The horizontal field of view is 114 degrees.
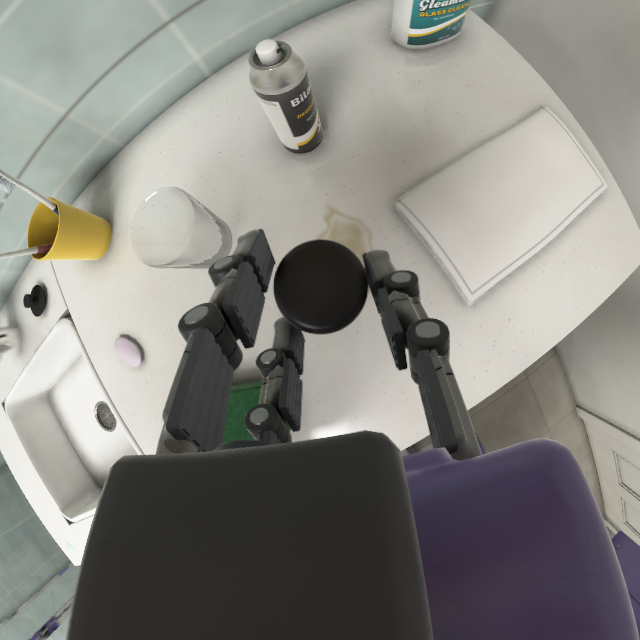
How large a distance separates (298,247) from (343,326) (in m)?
0.043

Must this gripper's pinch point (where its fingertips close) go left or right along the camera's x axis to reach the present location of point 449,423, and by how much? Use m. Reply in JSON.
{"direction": "right", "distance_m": 0.030}

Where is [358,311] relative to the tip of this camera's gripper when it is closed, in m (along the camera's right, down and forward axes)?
(0.015, 0.005, -0.005)

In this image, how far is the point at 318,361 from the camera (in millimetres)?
331

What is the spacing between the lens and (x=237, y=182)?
33.0 centimetres

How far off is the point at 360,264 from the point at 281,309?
4.3 cm

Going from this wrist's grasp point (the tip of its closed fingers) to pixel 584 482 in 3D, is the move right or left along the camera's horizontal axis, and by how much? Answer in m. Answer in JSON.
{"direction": "right", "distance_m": 0.034}

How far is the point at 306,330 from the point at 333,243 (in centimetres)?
4.3

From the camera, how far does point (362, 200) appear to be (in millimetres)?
315

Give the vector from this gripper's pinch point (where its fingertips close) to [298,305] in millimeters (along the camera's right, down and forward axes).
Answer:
(-13, 3, -3)

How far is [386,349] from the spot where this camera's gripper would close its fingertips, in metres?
0.184

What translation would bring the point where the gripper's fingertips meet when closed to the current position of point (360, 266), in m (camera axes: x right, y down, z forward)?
(0.015, -0.015, -0.007)

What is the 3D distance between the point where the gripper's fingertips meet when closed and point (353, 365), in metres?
0.185

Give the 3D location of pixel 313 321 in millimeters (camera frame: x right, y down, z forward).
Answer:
(-3, 1, 150)

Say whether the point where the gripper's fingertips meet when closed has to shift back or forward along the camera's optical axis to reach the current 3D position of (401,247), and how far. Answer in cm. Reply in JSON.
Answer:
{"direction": "forward", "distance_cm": 16.0}

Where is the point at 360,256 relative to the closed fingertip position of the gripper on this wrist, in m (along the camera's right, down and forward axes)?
(0.037, -0.055, 0.165)

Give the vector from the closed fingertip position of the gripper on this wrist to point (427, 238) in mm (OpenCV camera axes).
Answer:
(102, -71, 144)

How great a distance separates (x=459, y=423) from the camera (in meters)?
0.075

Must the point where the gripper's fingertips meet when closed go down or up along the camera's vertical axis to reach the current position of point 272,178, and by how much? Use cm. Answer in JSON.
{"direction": "up", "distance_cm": 14.5}

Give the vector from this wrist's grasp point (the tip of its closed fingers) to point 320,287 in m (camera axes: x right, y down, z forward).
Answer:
(-0.003, -0.006, -0.005)
